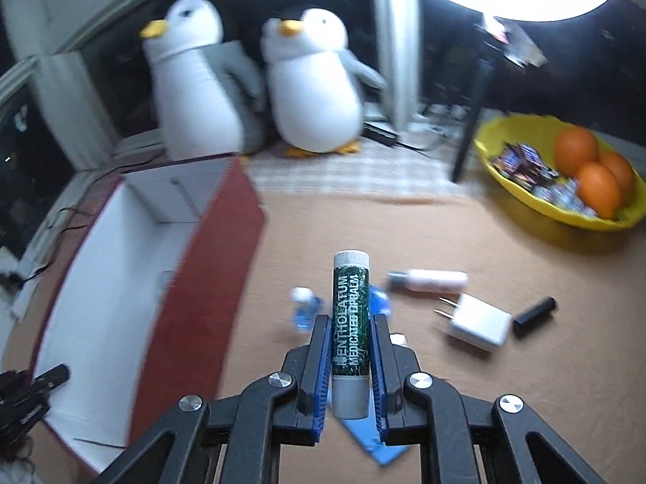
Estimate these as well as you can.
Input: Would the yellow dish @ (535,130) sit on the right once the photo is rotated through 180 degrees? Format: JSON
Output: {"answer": "no"}
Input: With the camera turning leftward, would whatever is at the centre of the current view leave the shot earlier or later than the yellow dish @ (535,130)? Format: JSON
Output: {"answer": "later"}
